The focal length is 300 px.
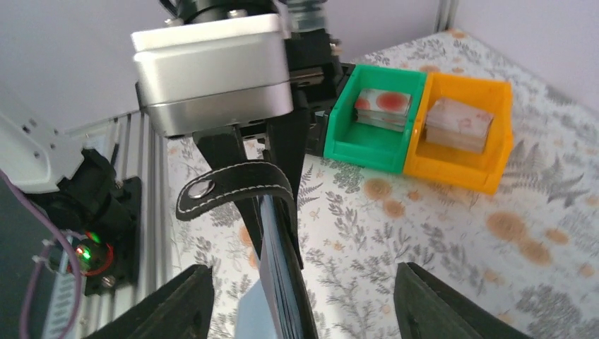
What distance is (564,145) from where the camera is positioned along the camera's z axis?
46.0cm

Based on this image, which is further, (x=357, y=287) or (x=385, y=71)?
(x=385, y=71)

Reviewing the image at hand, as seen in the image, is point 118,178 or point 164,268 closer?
point 164,268

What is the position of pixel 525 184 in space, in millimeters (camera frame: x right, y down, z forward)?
(319, 18, 427)

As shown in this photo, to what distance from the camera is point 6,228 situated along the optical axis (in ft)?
1.640

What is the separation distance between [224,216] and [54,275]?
253mm

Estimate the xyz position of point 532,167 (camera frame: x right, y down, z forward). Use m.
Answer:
(0.343, -0.008, 0.443)

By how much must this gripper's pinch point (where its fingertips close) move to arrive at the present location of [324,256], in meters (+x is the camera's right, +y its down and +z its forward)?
(0.030, 0.078, 0.306)

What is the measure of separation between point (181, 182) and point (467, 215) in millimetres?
449

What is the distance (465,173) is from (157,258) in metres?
0.445

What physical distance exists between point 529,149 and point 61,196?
0.646m

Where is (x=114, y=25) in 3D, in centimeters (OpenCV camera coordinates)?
(-33.5, -26.3, 53.9)

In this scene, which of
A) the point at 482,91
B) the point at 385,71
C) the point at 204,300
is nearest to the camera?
the point at 204,300

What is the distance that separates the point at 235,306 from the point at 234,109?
0.346m

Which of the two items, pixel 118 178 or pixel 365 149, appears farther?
pixel 118 178

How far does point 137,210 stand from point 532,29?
2.499 ft

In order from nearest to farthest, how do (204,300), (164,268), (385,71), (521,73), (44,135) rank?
(204,300) → (44,135) → (164,268) → (385,71) → (521,73)

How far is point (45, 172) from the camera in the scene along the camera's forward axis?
32.2 centimetres

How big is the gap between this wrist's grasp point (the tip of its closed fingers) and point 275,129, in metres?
0.076

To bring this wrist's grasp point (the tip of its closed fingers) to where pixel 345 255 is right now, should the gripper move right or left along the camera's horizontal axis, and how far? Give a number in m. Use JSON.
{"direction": "right", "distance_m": 0.056}

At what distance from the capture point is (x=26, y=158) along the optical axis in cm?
30.8

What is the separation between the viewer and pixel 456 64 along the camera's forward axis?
62.6 centimetres

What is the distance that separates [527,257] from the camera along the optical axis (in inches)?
14.34

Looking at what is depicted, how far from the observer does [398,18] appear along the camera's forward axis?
702mm

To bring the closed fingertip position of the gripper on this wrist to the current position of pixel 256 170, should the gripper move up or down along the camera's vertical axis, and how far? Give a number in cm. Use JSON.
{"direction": "up", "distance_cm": 3.5}

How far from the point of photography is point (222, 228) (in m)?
0.452

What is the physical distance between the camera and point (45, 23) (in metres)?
0.506
